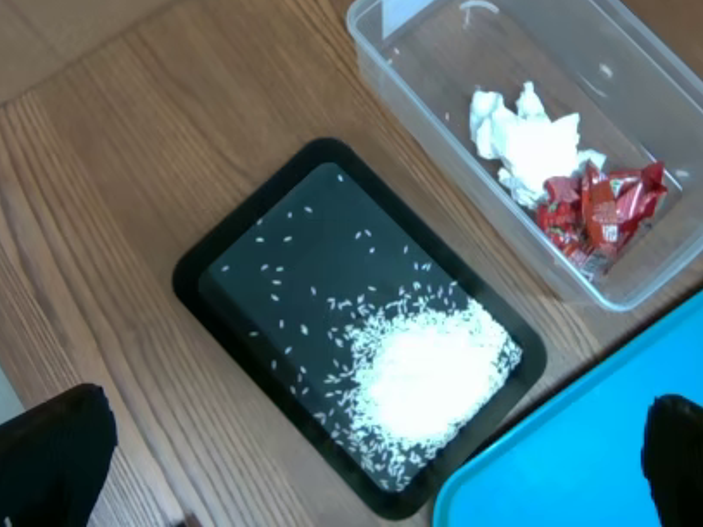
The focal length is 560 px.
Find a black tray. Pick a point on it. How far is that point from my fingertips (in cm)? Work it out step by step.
Where the fingertips would meet: at (374, 416), depth ≈ 9.5 cm
Black tray: at (327, 201), depth ≈ 50.6 cm
Forward = object depth − fingertip depth = 50.6 − 9.5 = 41.1 cm
Right of the fingertips ≈ -4.7 cm
Down from the fingertips ≈ -4.9 cm
Distance = √(forward² + right² + down²) = √(41.1² + (-4.7)² + (-4.9)²) = 41.7 cm
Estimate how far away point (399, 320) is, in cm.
48.5
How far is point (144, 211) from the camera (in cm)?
50.2
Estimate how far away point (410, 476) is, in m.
0.46
